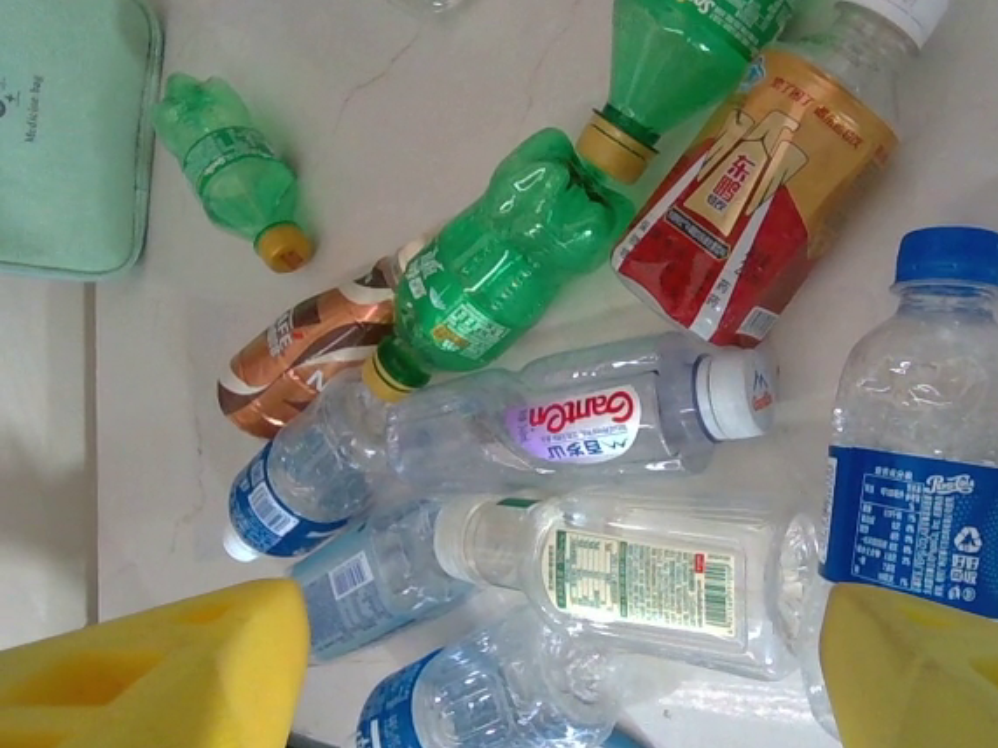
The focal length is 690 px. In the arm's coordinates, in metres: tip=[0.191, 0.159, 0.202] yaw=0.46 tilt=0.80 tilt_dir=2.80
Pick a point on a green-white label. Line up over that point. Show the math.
Green-white label: pixel (647, 572)
Where the gripper would land: (836, 512)
Gap right in the image ~ -0.061 m
Gap up in the image ~ -0.023 m
Image right, in the arm's axes = (cos(yaw), sin(yaw)) = (cos(0.46), sin(0.46)) = (0.896, 0.444)
Image up, in the arm's axes = (-sin(yaw), cos(yaw)) = (-0.444, 0.896)
Move = gap right * image right + gap up * image up = -0.061 * (0.896, 0.444) + (-0.023) * (-0.444, 0.896) = (-0.044, -0.048) m
Goal = tip + move = (0.191, 0.159) + (-0.044, -0.048) = (0.147, 0.111) m
Length of the move = sqrt((-0.044)**2 + (-0.048)**2) = 0.065 m
Already lined up (within 0.02 m)? 0.065 >= 0.02, so no
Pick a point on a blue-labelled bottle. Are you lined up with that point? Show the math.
Blue-labelled bottle: pixel (927, 476)
Where the gripper would land: (836, 512)
Gap right in the image ~ 0.025 m
Gap up in the image ~ 0.013 m
Image right, in the arm's axes = (cos(yaw), sin(yaw)) = (cos(0.46), sin(0.46)) = (0.896, 0.444)
Image up, in the arm's axes = (-sin(yaw), cos(yaw)) = (-0.444, 0.896)
Move = gap right * image right + gap up * image up = 0.025 * (0.896, 0.444) + 0.013 * (-0.444, 0.896) = (0.017, 0.023) m
Goal = tip + move = (0.191, 0.159) + (0.017, 0.023) = (0.208, 0.182) m
Length of the move = sqrt(0.017**2 + 0.023**2) = 0.029 m
Lined up (within 0.02 m)? 0.029 >= 0.02, so no
